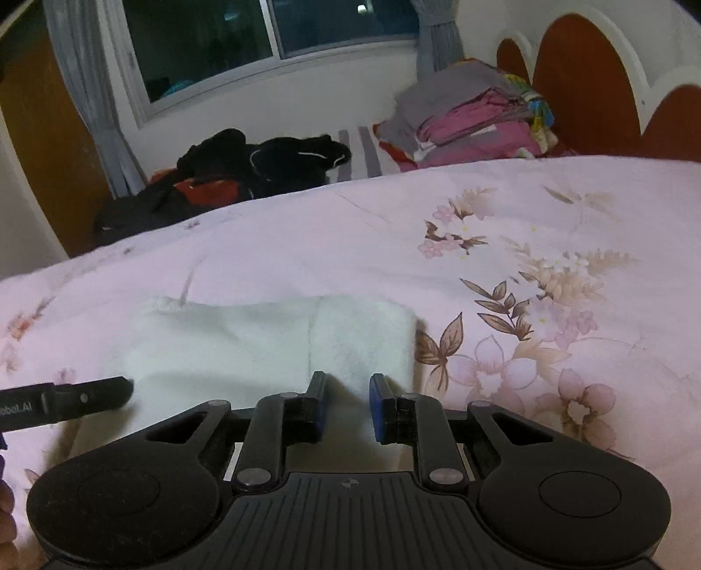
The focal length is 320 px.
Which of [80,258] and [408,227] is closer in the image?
[408,227]

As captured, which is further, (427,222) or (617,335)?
(427,222)

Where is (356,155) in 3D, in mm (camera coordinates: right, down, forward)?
(46, -550, 1140)

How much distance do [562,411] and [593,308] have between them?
0.264 feet

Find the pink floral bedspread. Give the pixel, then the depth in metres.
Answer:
(547, 228), 0.229 metres

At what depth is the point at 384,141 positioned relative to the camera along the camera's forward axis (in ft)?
3.88

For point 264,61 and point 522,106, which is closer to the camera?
point 522,106

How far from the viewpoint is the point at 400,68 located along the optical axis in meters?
1.28

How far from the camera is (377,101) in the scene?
139.8 cm

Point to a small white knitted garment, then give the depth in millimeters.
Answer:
(271,347), 165 millimeters

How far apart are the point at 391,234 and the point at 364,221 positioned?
3.2 centimetres

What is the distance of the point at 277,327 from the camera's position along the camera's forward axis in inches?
6.76

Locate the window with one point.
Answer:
(263, 30)

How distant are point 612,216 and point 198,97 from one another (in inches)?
70.81

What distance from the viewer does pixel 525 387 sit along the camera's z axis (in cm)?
14.7

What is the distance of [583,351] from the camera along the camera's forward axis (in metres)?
0.15

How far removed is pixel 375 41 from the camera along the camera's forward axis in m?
1.21

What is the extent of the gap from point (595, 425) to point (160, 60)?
2048 millimetres

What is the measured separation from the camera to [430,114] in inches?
38.24

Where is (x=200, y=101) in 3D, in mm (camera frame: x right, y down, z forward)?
(-752, -1044, 1346)
